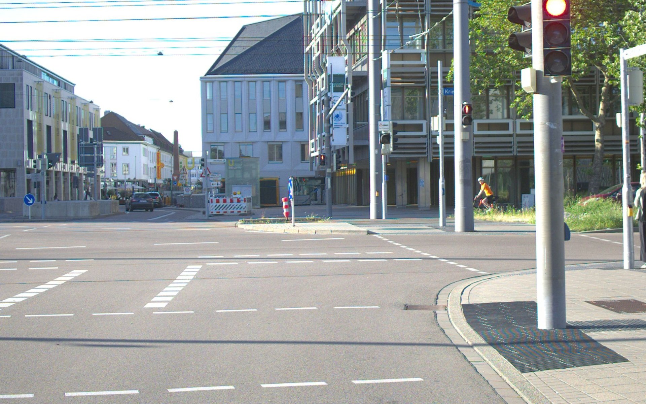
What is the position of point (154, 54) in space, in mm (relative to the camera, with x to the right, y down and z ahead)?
(-5326, -4543, 36857)

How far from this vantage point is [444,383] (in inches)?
338

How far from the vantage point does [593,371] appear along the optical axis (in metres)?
9.01

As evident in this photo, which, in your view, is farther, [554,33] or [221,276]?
[554,33]

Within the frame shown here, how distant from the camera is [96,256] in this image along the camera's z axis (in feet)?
75.4

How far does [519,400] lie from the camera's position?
8042 millimetres

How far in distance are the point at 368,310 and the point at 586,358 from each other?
13.7 ft

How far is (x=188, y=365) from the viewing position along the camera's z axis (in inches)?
373

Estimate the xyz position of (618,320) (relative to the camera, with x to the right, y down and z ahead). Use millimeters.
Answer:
(3138, 1278, 12171)

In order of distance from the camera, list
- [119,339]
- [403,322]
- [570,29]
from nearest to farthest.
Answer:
[119,339] < [403,322] < [570,29]

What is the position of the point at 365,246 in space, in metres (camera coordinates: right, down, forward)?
(0.96, 1.04, 24.83)

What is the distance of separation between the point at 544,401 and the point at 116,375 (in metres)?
3.29

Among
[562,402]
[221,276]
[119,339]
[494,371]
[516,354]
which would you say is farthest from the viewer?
[221,276]

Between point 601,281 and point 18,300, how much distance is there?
8.09m

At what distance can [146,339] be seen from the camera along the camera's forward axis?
36.0 feet

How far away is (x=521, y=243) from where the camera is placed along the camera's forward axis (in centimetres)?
2541

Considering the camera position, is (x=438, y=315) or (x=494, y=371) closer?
(x=494, y=371)

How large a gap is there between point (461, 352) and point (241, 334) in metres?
2.31

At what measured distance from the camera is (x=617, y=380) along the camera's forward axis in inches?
336

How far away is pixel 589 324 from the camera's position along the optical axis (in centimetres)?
1182

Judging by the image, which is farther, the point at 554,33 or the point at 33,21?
the point at 554,33

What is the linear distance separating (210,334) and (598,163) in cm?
6262

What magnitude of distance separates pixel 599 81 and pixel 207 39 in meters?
37.8
